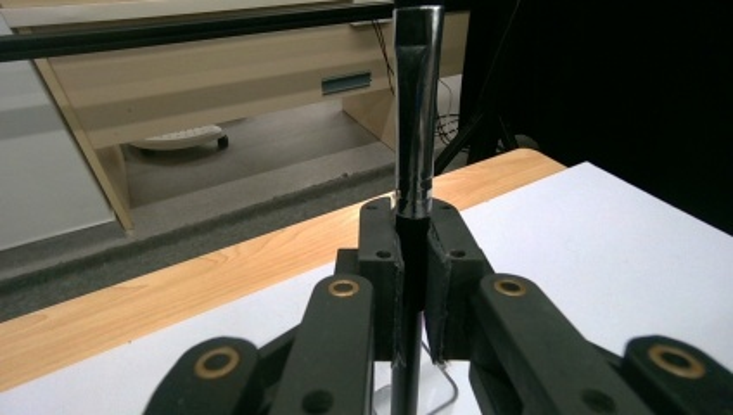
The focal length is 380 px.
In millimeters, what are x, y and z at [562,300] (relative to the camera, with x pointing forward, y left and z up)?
(348, -182, -86)

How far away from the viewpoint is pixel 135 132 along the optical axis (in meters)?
1.19

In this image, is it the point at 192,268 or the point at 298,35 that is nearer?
the point at 192,268

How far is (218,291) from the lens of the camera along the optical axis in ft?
1.24

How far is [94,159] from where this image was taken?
1.16 m

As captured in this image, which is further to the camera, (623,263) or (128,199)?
(128,199)

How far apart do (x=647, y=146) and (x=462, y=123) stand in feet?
2.16

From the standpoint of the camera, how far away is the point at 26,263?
1209 mm

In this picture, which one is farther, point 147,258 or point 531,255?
point 147,258

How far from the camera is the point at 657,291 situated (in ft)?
1.17

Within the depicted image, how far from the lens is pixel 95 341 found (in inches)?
13.00

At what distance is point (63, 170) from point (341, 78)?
3.171ft

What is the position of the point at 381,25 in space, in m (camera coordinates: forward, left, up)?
(1.396, -0.052, 0.682)

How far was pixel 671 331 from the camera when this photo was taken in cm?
32.2

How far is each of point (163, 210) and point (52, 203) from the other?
13.83 inches

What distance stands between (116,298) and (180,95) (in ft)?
3.31

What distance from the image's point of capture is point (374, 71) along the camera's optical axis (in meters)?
1.53

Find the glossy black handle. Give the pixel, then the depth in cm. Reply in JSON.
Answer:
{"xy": [412, 270], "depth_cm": 9.3}
